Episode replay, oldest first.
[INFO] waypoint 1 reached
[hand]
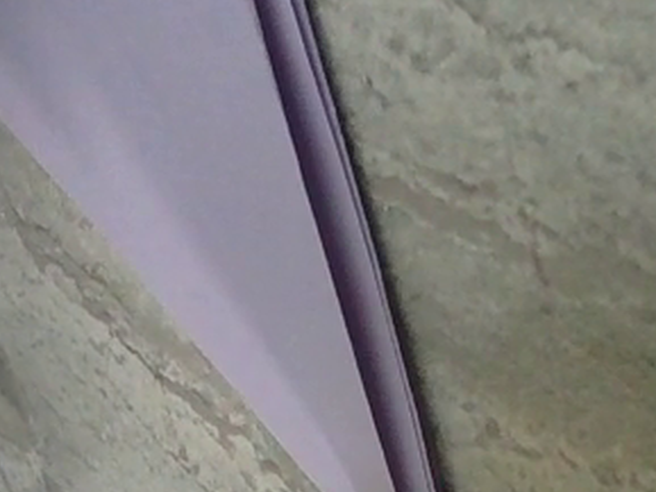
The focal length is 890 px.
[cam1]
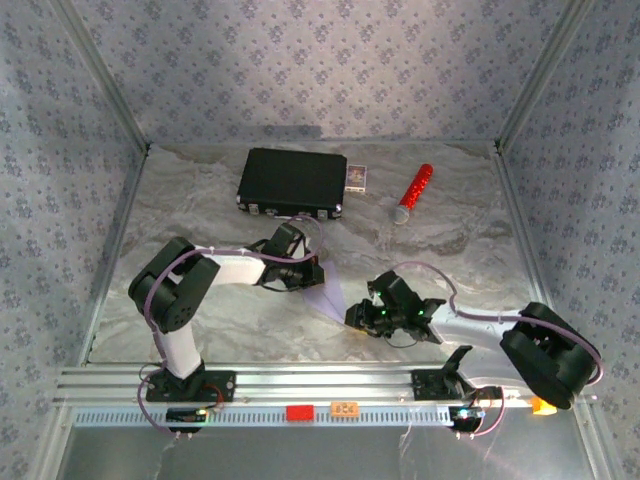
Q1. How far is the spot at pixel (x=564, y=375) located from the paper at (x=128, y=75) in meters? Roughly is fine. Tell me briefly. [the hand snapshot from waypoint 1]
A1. 0.07 metres

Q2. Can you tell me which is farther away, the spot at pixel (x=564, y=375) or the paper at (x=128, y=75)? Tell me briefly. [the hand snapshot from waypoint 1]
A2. The paper at (x=128, y=75) is farther.

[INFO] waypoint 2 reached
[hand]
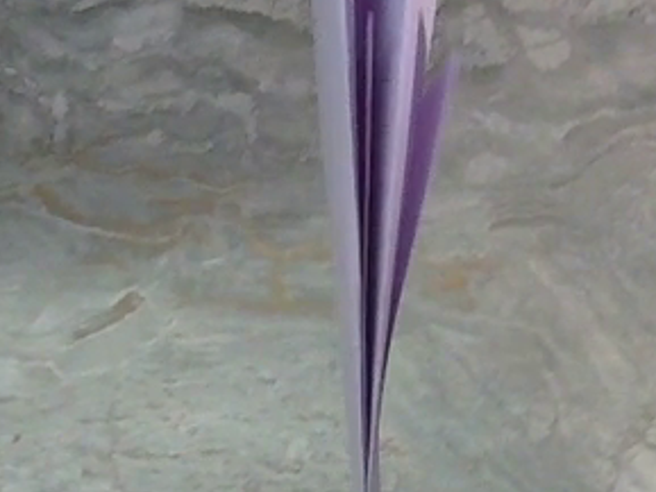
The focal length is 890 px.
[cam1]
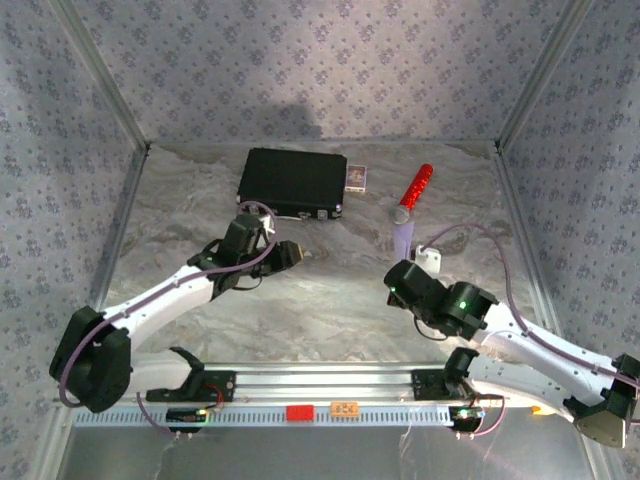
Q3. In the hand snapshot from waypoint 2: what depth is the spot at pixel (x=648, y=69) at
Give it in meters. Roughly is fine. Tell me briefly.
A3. The camera is 0.24 metres from the spot at pixel (x=648, y=69).

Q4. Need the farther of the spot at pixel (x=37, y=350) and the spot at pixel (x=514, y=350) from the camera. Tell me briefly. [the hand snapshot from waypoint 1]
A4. I'd go with the spot at pixel (x=37, y=350).

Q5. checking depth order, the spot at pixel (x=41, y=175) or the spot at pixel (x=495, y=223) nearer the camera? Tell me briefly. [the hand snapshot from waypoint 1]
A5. The spot at pixel (x=495, y=223) is nearer.

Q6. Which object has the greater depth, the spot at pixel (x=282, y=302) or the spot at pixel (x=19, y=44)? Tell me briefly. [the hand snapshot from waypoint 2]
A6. Looks like the spot at pixel (x=19, y=44).

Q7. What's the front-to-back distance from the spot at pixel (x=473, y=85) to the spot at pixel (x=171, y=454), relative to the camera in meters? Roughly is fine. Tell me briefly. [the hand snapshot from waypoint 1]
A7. Something like 0.06 metres.

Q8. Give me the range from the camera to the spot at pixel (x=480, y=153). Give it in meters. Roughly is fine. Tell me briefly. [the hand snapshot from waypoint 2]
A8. Its depth is about 0.25 metres.

